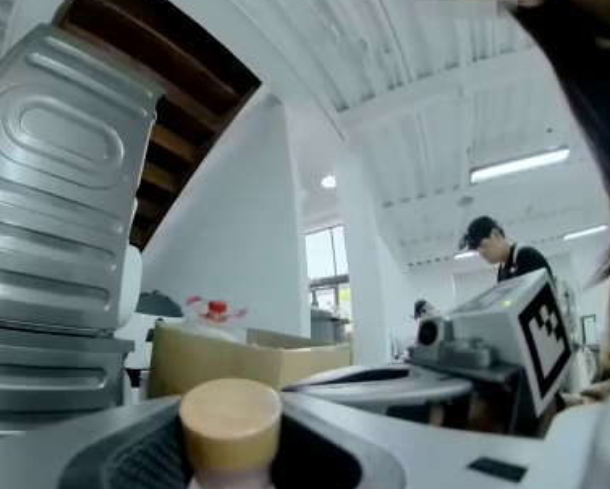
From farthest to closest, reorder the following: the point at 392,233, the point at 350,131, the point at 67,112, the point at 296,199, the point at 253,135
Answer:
1. the point at 392,233
2. the point at 350,131
3. the point at 253,135
4. the point at 296,199
5. the point at 67,112

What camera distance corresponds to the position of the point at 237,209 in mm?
1479

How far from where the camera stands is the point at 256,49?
1.195 meters

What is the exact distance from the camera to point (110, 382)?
1.166 feet

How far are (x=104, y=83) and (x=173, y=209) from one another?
1478mm

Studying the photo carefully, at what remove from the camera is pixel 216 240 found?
149.3 cm

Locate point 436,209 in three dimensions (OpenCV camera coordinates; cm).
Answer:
(199.8, -54.5, 374.0)

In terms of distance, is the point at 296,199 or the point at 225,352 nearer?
the point at 225,352

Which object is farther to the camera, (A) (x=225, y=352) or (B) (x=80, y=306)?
(A) (x=225, y=352)

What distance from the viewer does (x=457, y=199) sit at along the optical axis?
3457mm

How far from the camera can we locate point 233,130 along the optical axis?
69.19 inches

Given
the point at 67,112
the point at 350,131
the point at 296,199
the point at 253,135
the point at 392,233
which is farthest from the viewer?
the point at 392,233

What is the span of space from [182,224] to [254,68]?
3.949 ft

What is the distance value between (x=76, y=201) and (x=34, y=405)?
0.440 metres

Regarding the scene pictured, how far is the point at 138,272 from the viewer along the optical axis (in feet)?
1.739

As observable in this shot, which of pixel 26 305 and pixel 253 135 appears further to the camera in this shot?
pixel 253 135

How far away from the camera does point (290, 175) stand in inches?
53.75

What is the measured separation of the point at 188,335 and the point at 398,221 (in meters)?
3.939

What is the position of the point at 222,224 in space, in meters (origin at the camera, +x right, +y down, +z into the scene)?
(-0.521, -0.139, 1.509)

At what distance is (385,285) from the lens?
1928mm

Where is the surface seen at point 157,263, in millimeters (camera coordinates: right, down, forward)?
(-1202, 135, 1761)

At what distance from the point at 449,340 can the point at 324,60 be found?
1957 millimetres

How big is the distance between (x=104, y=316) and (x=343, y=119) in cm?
217.3
